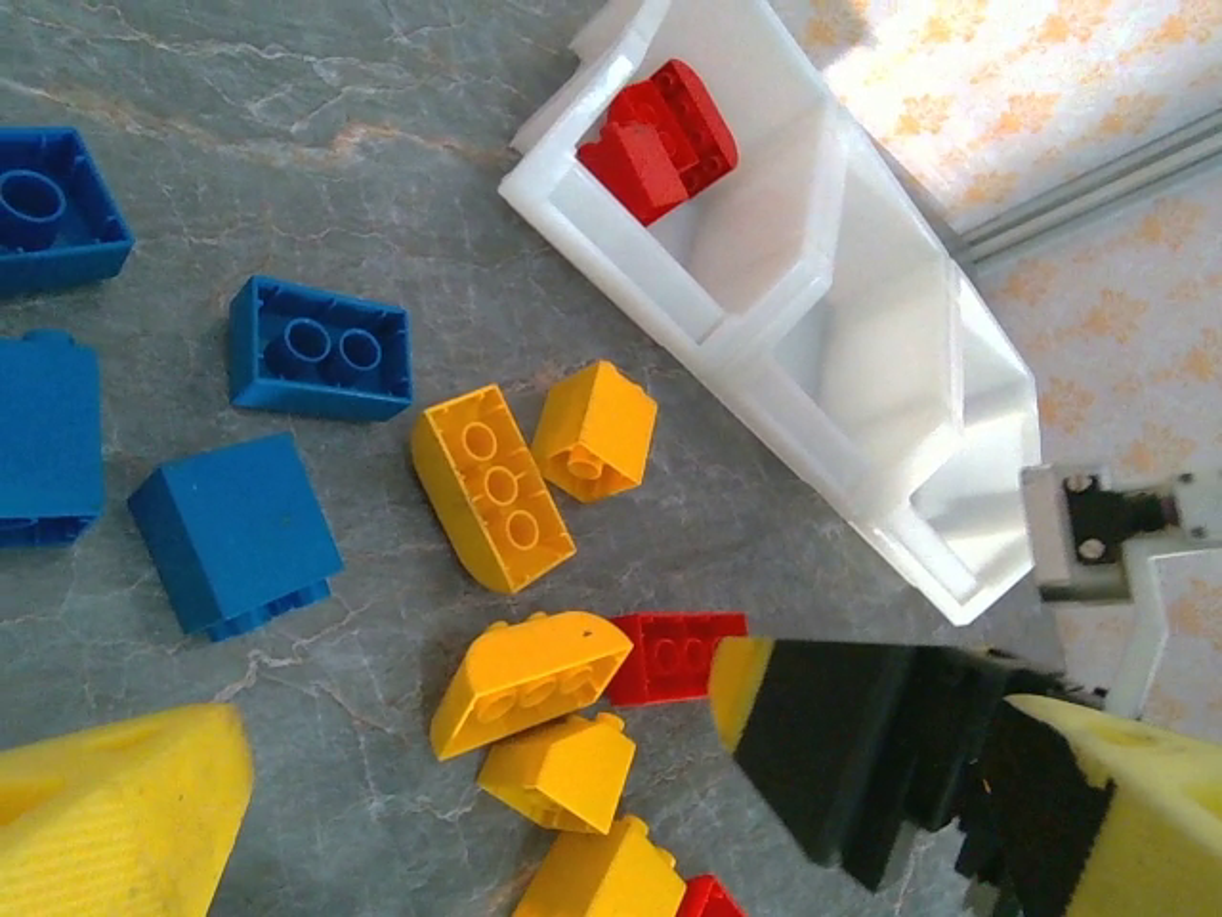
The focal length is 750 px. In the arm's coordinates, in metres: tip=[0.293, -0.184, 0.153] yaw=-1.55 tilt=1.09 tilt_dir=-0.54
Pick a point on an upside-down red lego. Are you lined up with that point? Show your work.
Upside-down red lego: pixel (678, 656)
Spot straight below the gripper: (216, 760)
Offset right in the picture ~ 0.151 m
Offset up in the picture ~ 0.038 m
Picture right, in the arm's axes = (cos(yaw), sin(yaw)) = (cos(-1.55), sin(-1.55)) = (0.021, -1.000)
Picture up, in the arm's axes = (-sin(yaw), cos(yaw)) = (1.000, 0.021)
Move = offset right * picture right + offset up * picture up = 0.151 * (0.021, -1.000) + 0.038 * (1.000, 0.021) = (0.041, -0.150) m
Target = tip + move = (0.293, -0.184) + (0.041, -0.150) = (0.334, -0.334) m
Distance to move = sqrt(0.041**2 + (-0.150)**2) = 0.156 m
Lined up (within 0.02 m)? 0.156 >= 0.02, so no
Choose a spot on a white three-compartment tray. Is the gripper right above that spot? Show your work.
White three-compartment tray: pixel (860, 344)
Spot straight below the gripper: (216, 760)
Offset right in the picture ~ 0.315 m
Offset up in the picture ~ 0.238 m
Picture right, in the arm's axes = (cos(yaw), sin(yaw)) = (cos(-1.55), sin(-1.55)) = (0.021, -1.000)
Picture up, in the arm's axes = (-sin(yaw), cos(yaw)) = (1.000, 0.021)
Move = offset right * picture right + offset up * picture up = 0.315 * (0.021, -1.000) + 0.238 * (1.000, 0.021) = (0.245, -0.310) m
Target = tip + move = (0.293, -0.184) + (0.245, -0.310) = (0.538, -0.494) m
Distance to move = sqrt(0.245**2 + (-0.310)**2) = 0.395 m
Lined up (within 0.02 m)? 0.395 >= 0.02, so no
